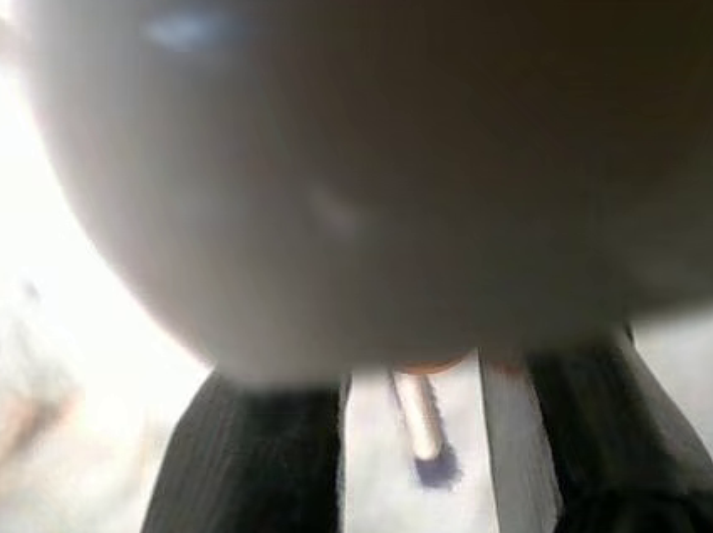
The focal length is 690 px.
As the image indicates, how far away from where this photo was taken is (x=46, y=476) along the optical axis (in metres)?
0.87

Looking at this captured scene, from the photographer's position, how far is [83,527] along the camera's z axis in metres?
0.89

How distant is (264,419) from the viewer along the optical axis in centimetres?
6.8

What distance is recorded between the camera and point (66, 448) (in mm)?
872

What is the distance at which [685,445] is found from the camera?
0.07 metres

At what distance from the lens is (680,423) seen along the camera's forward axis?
0.221 feet

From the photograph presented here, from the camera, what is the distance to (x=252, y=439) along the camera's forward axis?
0.07 m

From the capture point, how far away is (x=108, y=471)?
886 millimetres
